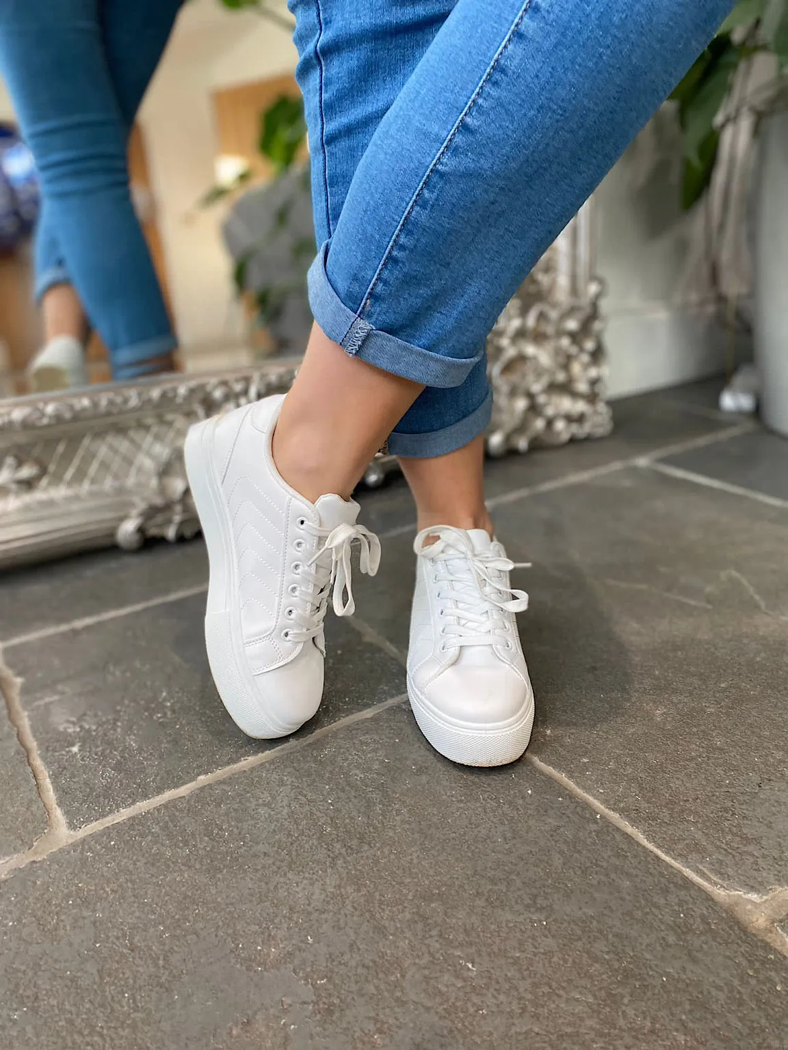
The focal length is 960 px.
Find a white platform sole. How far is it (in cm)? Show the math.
Position in the image: (225, 593)
Edges: (193, 425), (250, 734)
Span in the image = √((250 - 193)² + (734 - 425)²) = 314 px
True span ≈ 23.6 cm
Depth = focal length · true span / span in the image = 960 · 23.6 / 314 = 72.2 cm
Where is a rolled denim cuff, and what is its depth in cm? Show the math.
Position in the image: (379, 340)
Edges: (310, 294), (460, 384)
Span in the image = √((460 - 310)² + (384 - 294)²) = 175 px
True span ≈ 11.1 cm
Depth = focal length · true span / span in the image = 960 · 11.1 / 175 = 60.9 cm
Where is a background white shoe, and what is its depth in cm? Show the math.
Position in the image: (267, 569)
Edges: (248, 405), (286, 733)
Span in the image = √((286 - 248)² + (733 - 405)²) = 330 px
True span ≈ 24.1 cm
Depth = focal length · true span / span in the image = 960 · 24.1 / 330 = 70.1 cm
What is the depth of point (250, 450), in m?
0.698
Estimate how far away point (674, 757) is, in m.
0.671
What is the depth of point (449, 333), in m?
0.607
